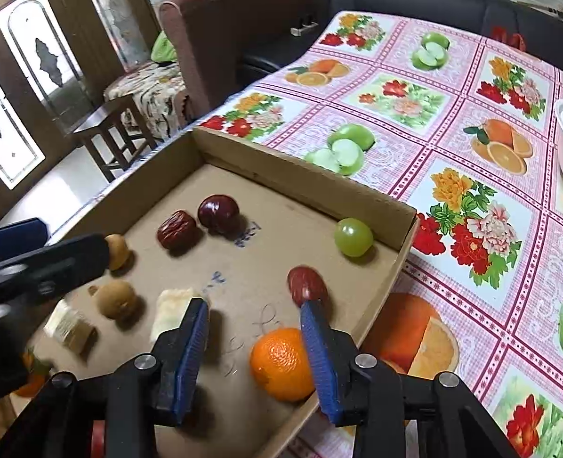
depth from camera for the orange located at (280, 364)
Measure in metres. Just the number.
0.119

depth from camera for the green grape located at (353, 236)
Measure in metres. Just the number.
0.170

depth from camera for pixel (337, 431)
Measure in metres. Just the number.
0.119

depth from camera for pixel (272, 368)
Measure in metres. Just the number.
0.120

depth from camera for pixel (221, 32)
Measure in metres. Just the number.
1.041

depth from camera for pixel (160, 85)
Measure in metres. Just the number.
1.562

